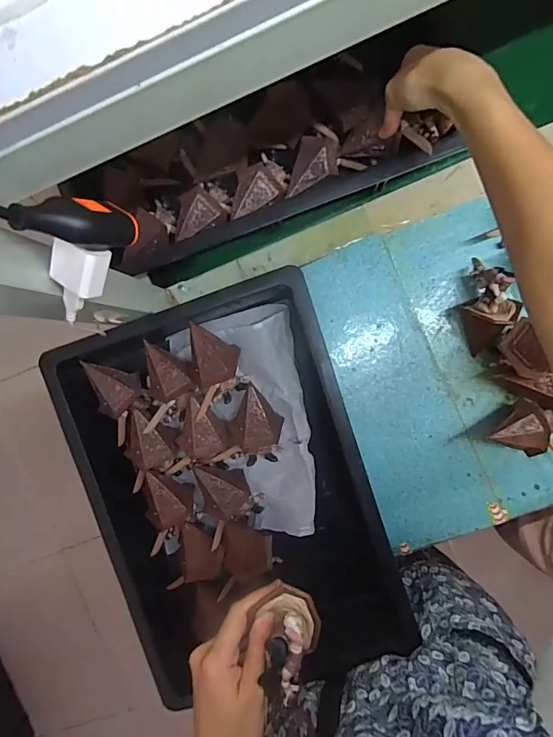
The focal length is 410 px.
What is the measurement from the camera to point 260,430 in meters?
0.490

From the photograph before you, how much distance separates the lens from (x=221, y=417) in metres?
0.527

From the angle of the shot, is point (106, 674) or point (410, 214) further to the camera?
point (106, 674)

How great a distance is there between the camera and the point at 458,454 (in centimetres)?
52.7

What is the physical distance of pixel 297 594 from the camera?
36.4cm

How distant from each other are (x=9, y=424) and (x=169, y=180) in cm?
114.8

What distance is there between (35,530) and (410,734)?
145.3 cm

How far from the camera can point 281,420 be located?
50.3cm

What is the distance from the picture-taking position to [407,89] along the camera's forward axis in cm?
35.2

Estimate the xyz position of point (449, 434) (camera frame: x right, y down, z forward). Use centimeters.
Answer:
(22.0, 8.5, 52.7)

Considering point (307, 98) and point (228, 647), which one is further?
point (307, 98)

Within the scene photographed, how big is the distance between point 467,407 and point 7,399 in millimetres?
1328

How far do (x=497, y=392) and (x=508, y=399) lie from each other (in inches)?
0.61

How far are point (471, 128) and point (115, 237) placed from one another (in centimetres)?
27.0

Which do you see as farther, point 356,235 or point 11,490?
point 11,490

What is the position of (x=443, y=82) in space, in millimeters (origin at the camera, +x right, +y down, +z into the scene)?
(127, -218, 323)

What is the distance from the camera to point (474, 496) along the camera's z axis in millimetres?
527

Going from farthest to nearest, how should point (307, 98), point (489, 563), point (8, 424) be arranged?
point (8, 424), point (489, 563), point (307, 98)

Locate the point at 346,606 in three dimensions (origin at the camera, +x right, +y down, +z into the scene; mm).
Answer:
(92, 312, 534)

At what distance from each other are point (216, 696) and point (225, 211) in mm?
485

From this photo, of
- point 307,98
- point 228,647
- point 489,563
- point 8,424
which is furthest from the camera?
point 8,424

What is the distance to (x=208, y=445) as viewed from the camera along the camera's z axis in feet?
1.617

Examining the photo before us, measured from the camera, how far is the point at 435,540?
20.95 inches
